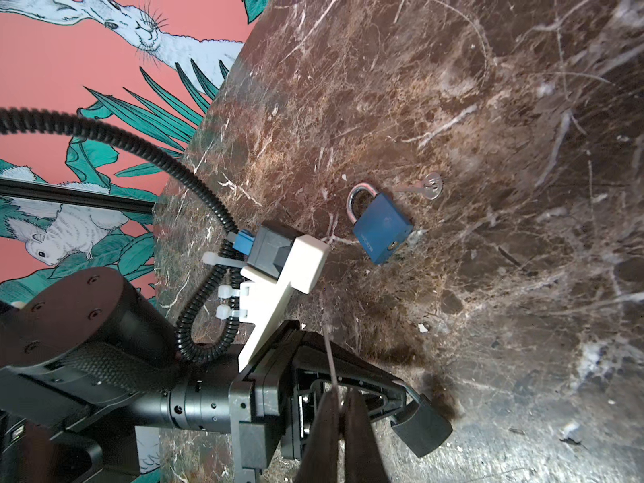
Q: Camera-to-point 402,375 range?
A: 21.6 centimetres
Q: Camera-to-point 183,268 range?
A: 63.9 centimetres
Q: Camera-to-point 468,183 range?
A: 19.0 centimetres
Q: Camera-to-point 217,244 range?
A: 50.7 centimetres
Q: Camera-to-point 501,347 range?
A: 16.6 centimetres
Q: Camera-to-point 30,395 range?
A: 14.2 centimetres
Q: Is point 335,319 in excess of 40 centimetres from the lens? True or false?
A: False
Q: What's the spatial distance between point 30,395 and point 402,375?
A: 22.7 centimetres
